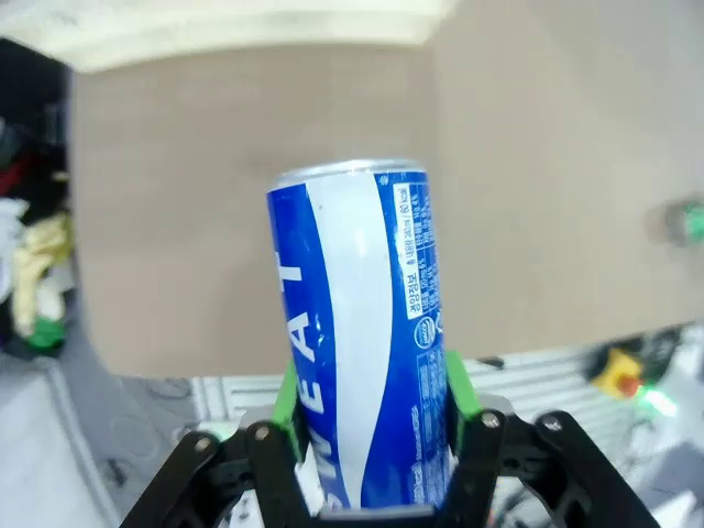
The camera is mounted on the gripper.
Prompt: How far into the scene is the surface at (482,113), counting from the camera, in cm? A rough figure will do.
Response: The depth is 39 cm.

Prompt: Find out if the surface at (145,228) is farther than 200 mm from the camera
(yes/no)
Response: yes

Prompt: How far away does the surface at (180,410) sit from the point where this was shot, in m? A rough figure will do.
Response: That's 1.38 m.

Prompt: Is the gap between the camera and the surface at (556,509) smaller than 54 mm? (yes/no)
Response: no

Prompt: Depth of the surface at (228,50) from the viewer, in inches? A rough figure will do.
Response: Close to 14 in.

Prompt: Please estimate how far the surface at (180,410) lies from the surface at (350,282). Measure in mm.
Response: Straight line: 1537 mm.

